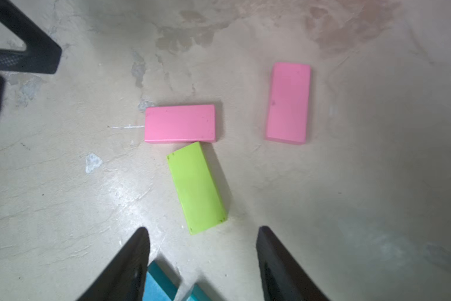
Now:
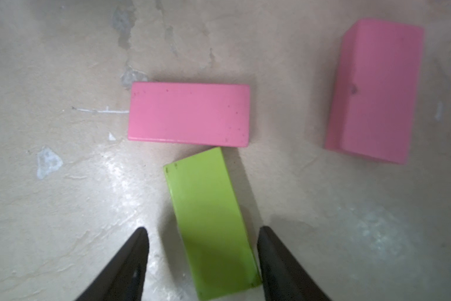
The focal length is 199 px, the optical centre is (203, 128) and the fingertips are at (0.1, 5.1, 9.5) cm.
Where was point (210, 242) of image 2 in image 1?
[195, 199]
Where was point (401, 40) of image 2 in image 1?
[297, 73]
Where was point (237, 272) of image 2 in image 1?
[212, 215]
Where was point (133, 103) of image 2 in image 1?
[146, 120]
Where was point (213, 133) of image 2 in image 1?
[195, 134]
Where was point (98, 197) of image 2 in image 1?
[125, 181]
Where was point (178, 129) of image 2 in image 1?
[174, 133]
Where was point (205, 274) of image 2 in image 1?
[193, 217]
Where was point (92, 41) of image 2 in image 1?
[119, 84]
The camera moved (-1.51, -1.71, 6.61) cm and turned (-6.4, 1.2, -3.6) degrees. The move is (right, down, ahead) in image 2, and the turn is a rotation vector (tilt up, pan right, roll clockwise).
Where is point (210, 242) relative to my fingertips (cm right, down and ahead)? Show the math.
In image 1: (195, 199)
Lens distortion: small
Without the rotation = (195, 199) rotated by (6.4, -1.2, 3.6) degrees = (188, 174)
Disparity in y = 174 - 242 = -68 px
Pixels from centre = 174 - 128 = 46 px
Depth = (focal length · move down - pixels from centre · move ahead) / disparity = (199 · (-1.71) - 46 · 6.61) / (-68) = (-340.29 - 304.06) / (-68) = -644.35 / (-68) = 9.5 cm
Right of the camera ≈ 0.4 cm
Down from the camera ≈ 5.1 cm
From the fingertips = (right, down, depth) - fingertips = (0.4, 5.1, 9.5) - (0.1, 5.1, 9.5) = (0.3, 0.0, 0.0) cm
Between the fingers? yes
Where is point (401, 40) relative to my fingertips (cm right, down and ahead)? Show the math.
In image 1: (297, 73)
Lens distortion: small
Without the rotation = (297, 73) rotated by (6.4, -1.2, 3.6) degrees = (299, 55)
Disparity in x = 299 - 401 = -102 px
Pixels from centre = 299 - 203 = 96 px
Depth = (focal length · move right - pixels from centre · move ahead) / disparity = (199 · (-1.51) - 96 · 6.61) / (-102) = (-300.49 - 634.56) / (-102) = -935.05 / (-102) = 9.2 cm
Right of the camera ≈ 9.2 cm
Down from the camera ≈ -3.8 cm
From the fingertips = (right, down, depth) - fingertips = (9.2, -3.8, 9.2) - (0.1, 5.1, 9.5) = (9.1, -8.9, -0.3) cm
Between the fingers? no
